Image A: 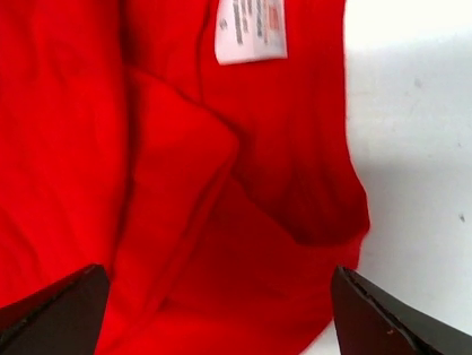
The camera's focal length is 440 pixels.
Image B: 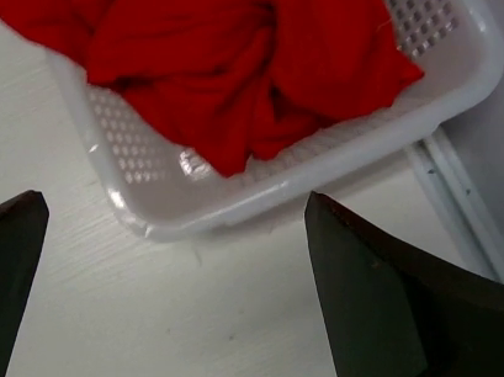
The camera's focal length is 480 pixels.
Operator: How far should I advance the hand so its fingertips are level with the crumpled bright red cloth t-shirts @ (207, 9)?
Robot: Looks like 6.2 inches.
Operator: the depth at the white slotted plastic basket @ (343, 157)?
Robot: Somewhere near 11.5 inches.
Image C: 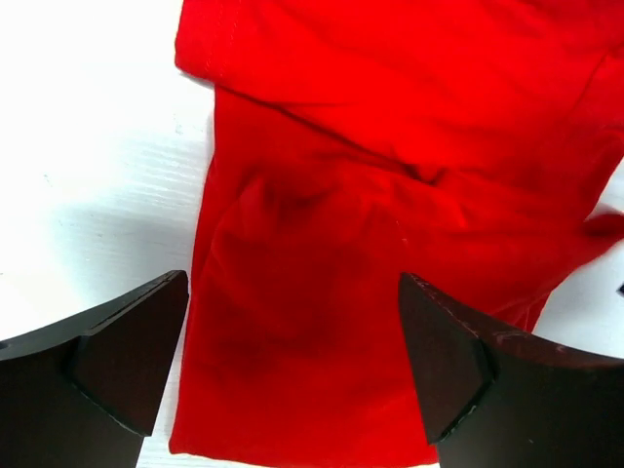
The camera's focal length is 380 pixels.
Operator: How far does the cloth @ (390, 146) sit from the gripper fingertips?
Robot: The fingertips are 3.4 inches from the cloth @ (390, 146).
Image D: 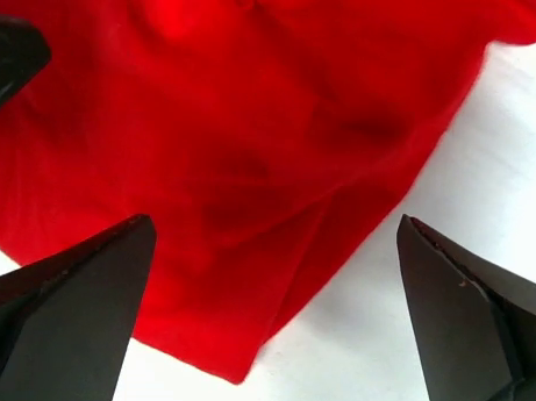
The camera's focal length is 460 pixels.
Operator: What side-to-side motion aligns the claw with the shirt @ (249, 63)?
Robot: From here, 0.5 inches to the left.
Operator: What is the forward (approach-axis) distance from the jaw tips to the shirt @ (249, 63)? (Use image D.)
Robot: Approx. 2.4 inches.
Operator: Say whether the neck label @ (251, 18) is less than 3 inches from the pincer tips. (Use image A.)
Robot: no
